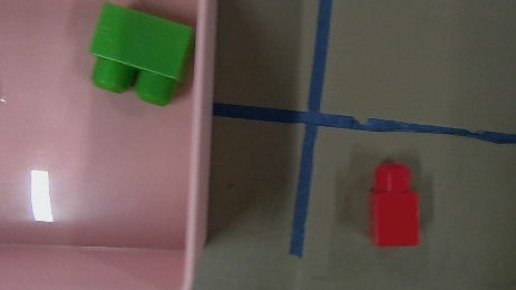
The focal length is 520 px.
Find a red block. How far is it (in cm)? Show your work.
Location: (395, 201)
Edges: (395, 164), (395, 245)
Size in pixels = 245 - 164 = 81 px
Actual size: about 5.8 cm
Distance = focal length * actual size / size in pixels = 520 * 5.8 / 81 = 37.2 cm
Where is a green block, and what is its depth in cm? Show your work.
Location: (144, 49)
Edges: (91, 41), (188, 70)
Size in pixels = sqrt((188 - 91)^2 + (70 - 41)^2) = 101 px
Actual size: about 6.6 cm
Distance = focal length * actual size / size in pixels = 520 * 6.6 / 101 = 34.0 cm
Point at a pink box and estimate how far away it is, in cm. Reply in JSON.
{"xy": [77, 181], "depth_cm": 38.2}
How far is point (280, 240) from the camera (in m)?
0.389
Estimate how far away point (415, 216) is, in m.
0.362
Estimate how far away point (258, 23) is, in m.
0.390
